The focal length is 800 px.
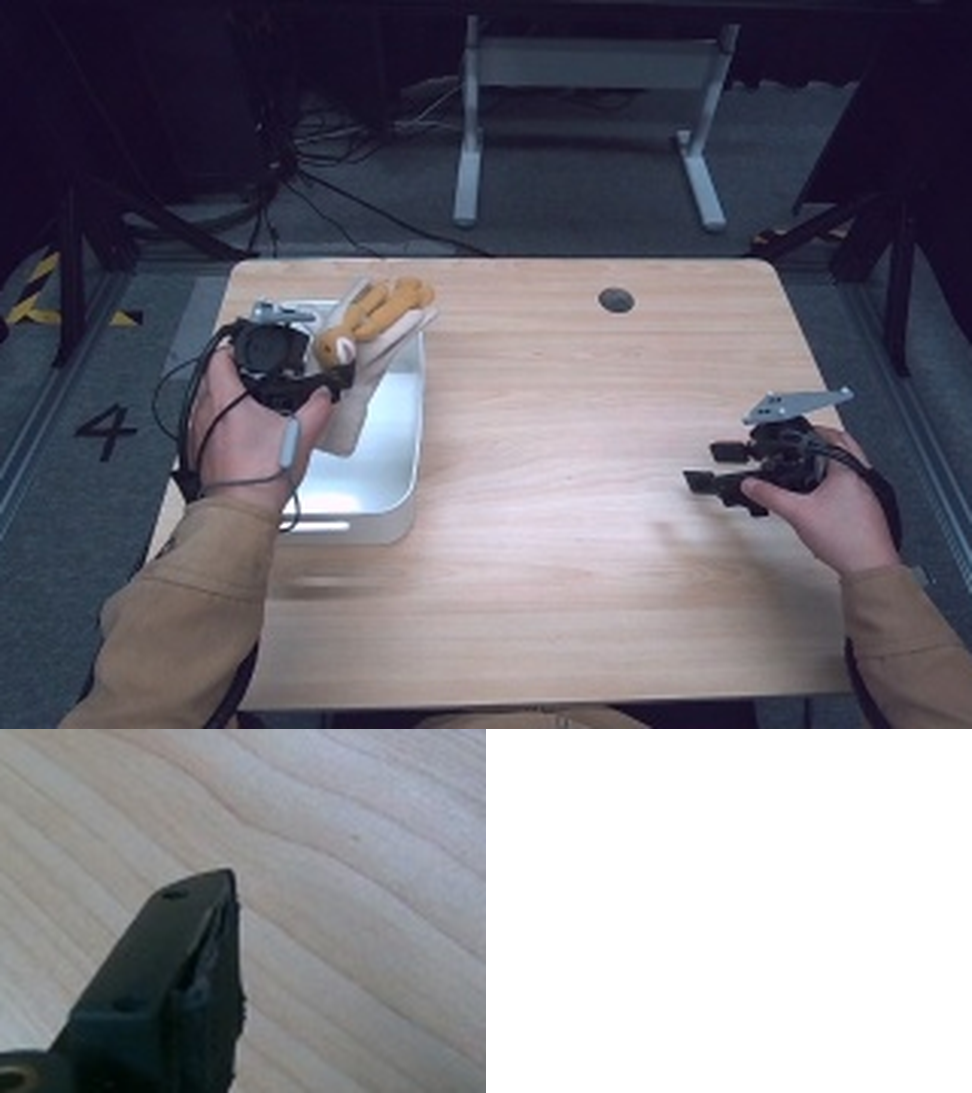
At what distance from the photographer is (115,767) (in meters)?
0.189

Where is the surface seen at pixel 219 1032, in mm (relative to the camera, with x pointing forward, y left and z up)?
(87, 2, -13)

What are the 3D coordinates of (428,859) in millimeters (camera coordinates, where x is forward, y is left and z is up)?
(163, -39, 11)

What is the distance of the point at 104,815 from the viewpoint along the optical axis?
0.606 feet

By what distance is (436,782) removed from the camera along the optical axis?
169mm

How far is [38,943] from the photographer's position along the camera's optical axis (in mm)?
176

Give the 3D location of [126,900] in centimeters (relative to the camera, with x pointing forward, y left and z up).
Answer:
(17.6, 2.4, 0.3)

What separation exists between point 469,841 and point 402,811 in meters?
0.016

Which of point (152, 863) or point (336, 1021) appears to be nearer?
point (336, 1021)

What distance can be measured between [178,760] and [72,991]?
0.057 m

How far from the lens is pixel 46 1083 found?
7.0 centimetres

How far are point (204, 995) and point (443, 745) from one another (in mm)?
113

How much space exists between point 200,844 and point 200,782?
16 mm

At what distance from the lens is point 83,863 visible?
0.595 ft

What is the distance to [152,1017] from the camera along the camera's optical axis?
0.072 metres

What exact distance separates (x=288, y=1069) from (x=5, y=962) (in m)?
0.065

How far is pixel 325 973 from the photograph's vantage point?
0.159 metres

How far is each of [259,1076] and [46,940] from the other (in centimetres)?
5.5

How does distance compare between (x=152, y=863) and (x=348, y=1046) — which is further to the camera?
(x=152, y=863)

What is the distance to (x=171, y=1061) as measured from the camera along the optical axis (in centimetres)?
7.4
